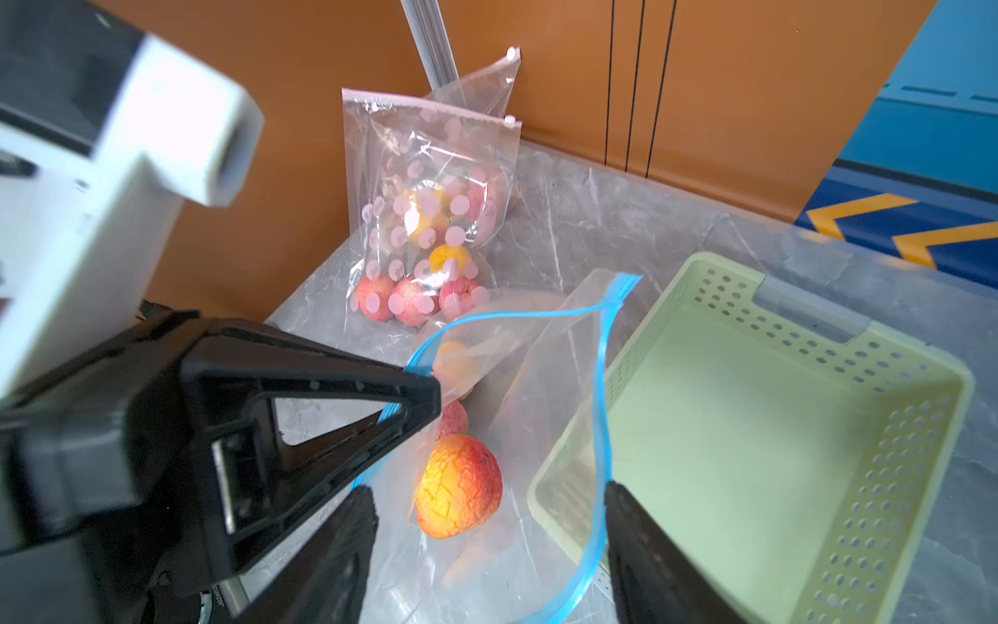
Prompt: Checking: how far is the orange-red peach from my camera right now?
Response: Depth: 23.4 cm.

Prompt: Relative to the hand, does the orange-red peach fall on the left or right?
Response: Left, that's it.

